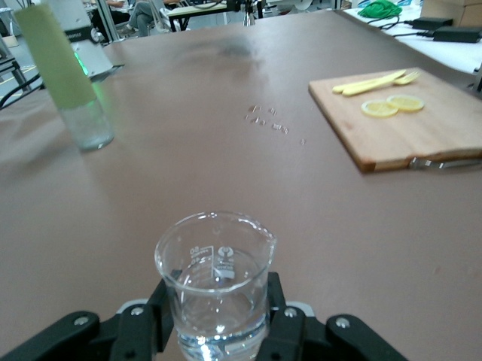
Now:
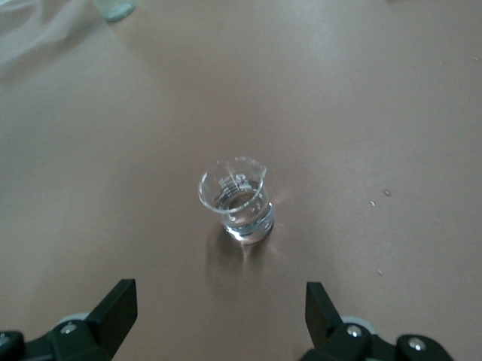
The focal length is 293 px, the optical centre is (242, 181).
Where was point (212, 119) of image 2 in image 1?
hidden
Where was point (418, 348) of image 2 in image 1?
on the gripper
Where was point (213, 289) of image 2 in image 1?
out of view
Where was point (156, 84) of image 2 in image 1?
[112, 239]
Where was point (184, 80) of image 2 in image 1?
[145, 238]
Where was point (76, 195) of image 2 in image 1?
out of view
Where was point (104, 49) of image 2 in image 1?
[66, 181]
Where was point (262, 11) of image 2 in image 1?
[241, 166]
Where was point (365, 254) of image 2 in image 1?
out of view
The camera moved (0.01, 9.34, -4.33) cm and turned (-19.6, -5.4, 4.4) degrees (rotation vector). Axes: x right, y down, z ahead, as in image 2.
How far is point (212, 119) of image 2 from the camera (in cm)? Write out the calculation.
In image 1: hidden, so can't triangulate
Estimated depth ~ 33.6 cm
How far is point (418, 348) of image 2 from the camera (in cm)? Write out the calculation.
In image 1: it moves with the camera, so can't triangulate
Estimated depth ~ 9.4 cm
